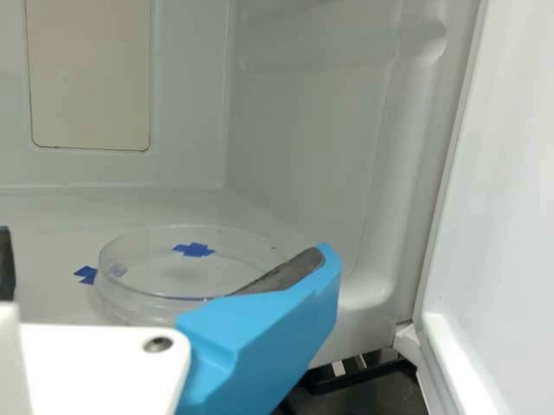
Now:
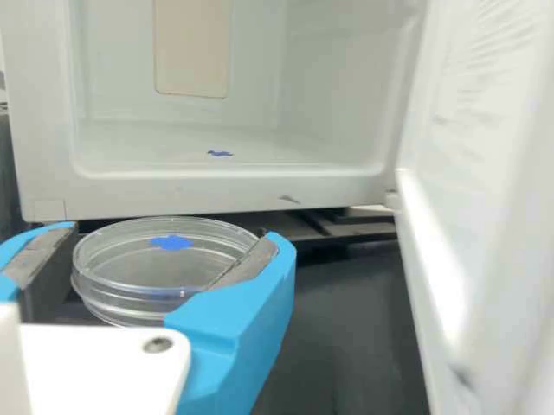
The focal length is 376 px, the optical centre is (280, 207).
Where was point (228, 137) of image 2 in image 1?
[140, 216]
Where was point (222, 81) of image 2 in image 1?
[139, 128]
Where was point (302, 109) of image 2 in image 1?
[255, 168]
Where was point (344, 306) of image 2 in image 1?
out of view
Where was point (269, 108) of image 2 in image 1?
[211, 163]
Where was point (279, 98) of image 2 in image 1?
[224, 149]
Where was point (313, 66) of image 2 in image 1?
[269, 110]
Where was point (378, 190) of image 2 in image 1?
[381, 327]
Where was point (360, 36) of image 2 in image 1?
[339, 71]
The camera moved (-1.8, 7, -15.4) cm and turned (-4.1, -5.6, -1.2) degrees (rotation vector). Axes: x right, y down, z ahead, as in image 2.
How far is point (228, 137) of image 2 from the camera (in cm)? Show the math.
Same point in image 1: (140, 216)
Lens distortion: small
Corrected for the turn = (140, 216) rotated by (4.1, 5.6, 1.2) degrees = (181, 187)
Shift in y = 187 - 137 = 50 px
Pixels from centre = 187 - 207 = -20 px
Depth = (focal length · move down - pixels from centre · move ahead) / shift = (376 · 7 - (-20) · (-15.4)) / 50 = (2632 - 308) / 50 = 2324 / 50 = 46.5 cm
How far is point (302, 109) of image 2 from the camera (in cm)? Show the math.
Same point in image 1: (255, 168)
Lens distortion: small
Corrected for the turn = (255, 168) rotated by (4.1, 5.6, 1.2) degrees = (293, 140)
Shift in y = 140 - 109 = 31 px
Pixels from centre = 140 - 207 = -67 px
Depth = (focal length · move down - pixels from centre · move ahead) / shift = (376 · 7 - (-67) · (-15.4)) / 31 = (2632 - 1031.8) / 31 = 1600.2 / 31 = 51.6 cm
